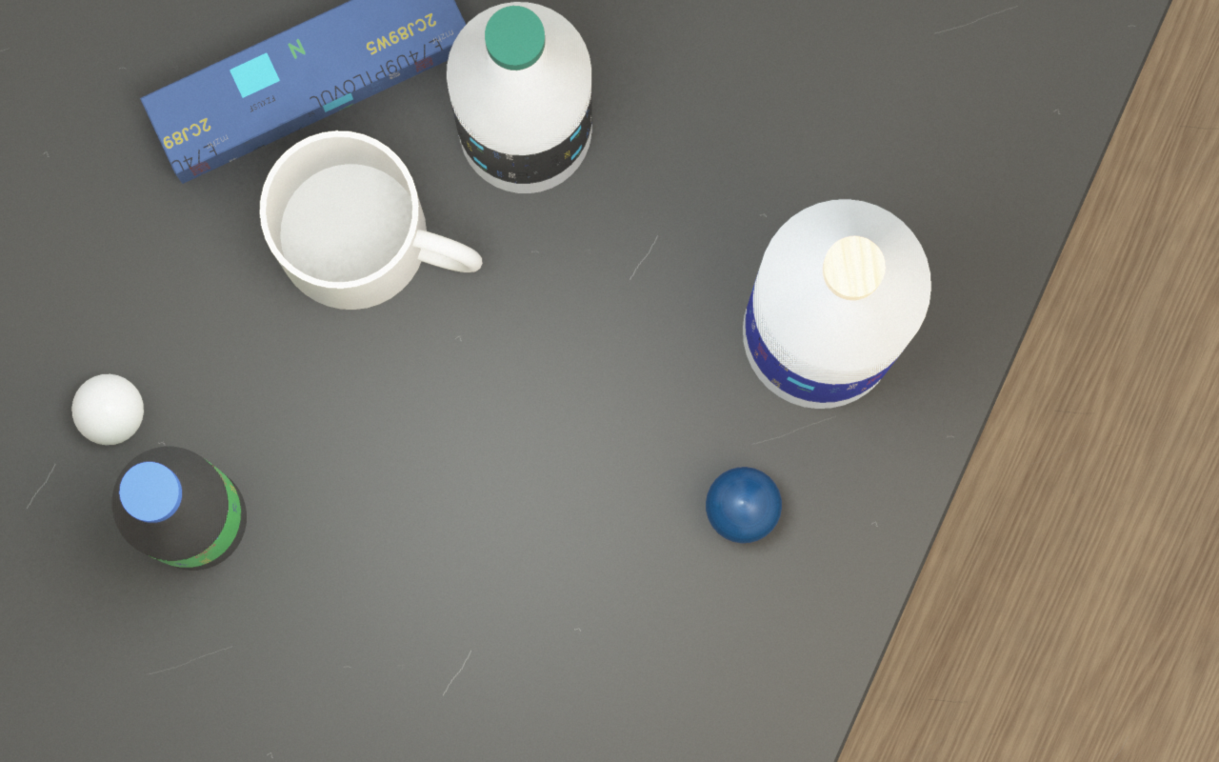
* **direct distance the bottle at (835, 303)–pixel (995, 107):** 0.34 m
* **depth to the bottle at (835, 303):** 2.04 m
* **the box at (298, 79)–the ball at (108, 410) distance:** 0.21 m
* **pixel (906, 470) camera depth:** 2.32 m
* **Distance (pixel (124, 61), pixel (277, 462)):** 0.25 m
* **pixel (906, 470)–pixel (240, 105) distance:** 0.43 m
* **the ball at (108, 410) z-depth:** 2.28 m
